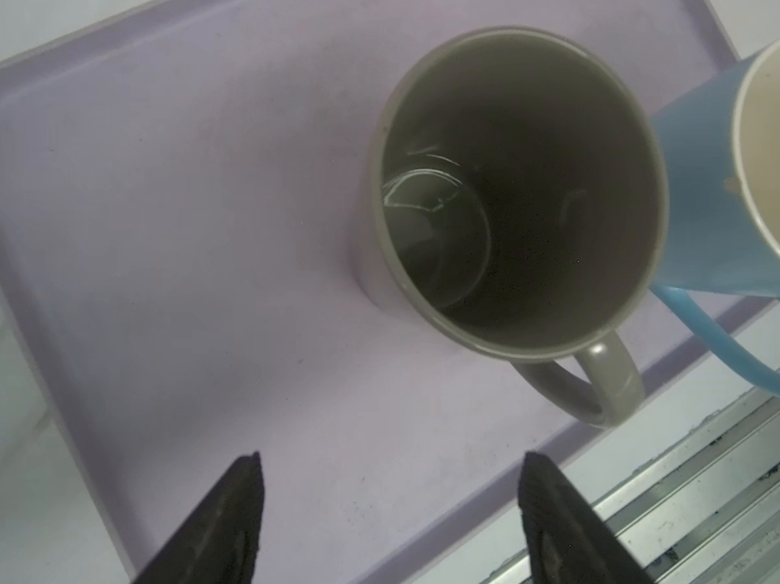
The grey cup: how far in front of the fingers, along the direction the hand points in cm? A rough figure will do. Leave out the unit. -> 14
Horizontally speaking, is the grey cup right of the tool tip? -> Yes.
